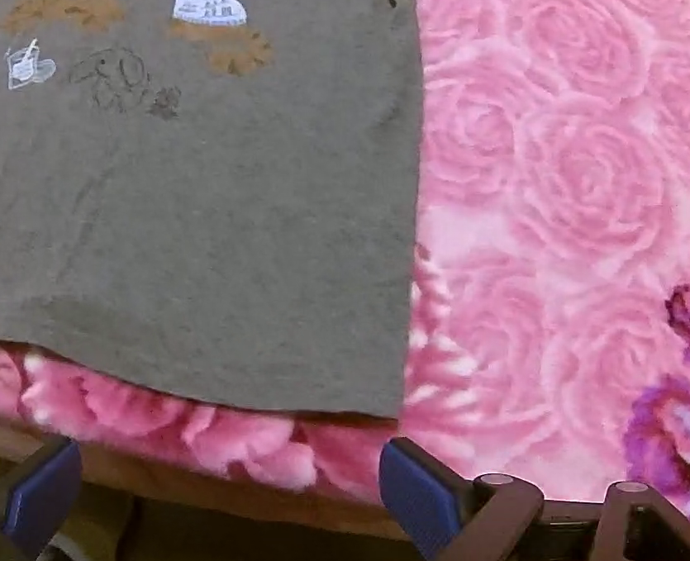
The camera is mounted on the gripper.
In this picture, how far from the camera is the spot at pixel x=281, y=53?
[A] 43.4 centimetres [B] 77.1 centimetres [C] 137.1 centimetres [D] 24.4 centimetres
[A] 43.4 centimetres

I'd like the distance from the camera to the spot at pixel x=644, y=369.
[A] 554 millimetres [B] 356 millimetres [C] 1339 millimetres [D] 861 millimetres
[B] 356 millimetres

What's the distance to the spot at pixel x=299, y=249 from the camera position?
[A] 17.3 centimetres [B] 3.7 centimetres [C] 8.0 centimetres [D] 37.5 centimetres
[D] 37.5 centimetres

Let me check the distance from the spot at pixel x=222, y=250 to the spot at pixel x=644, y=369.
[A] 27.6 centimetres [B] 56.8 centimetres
[A] 27.6 centimetres

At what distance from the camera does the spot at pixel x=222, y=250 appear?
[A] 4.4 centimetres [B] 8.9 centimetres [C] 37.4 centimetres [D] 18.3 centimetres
[C] 37.4 centimetres

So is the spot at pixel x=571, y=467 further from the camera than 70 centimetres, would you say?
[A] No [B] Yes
[A] No

